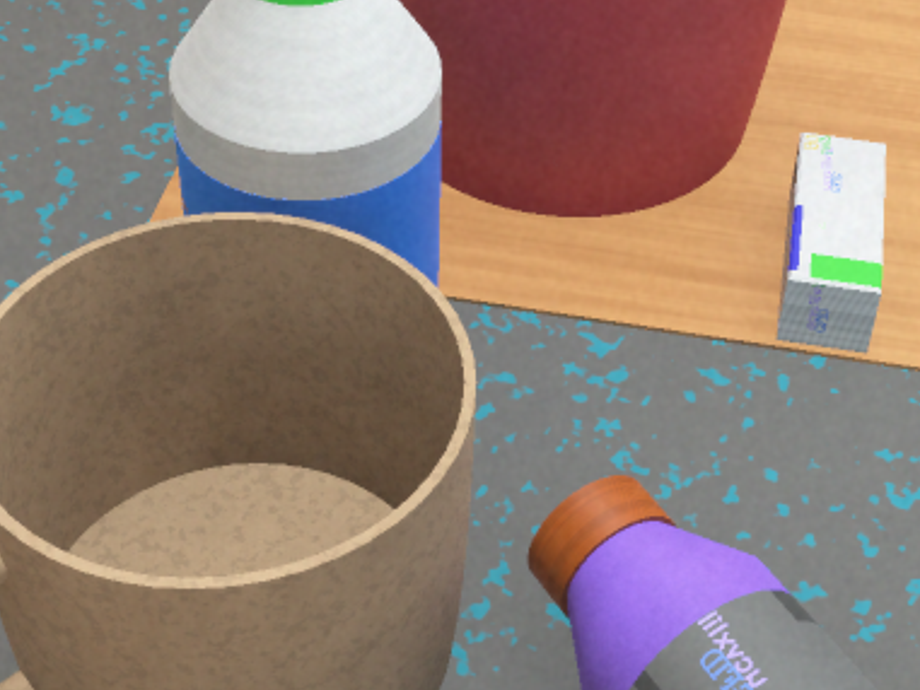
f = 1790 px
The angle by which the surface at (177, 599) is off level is 88°.
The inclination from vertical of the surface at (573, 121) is 6°.
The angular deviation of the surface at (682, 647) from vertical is 62°.
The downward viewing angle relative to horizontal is 45°.
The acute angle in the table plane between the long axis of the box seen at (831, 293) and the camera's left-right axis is 79°.
